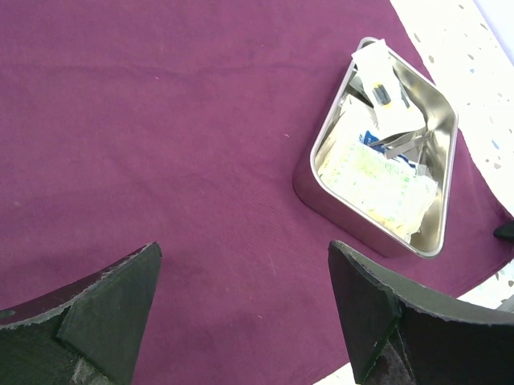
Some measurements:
If a printed copy of the photo were rotated by 180 degrees twice, where would the small white packet near column 398, row 115 be, right or left?
=> right
Within the frame, could more equal-width items be lined up side by side to the left of the small white packet near column 398, row 115 than to its right?
=> yes
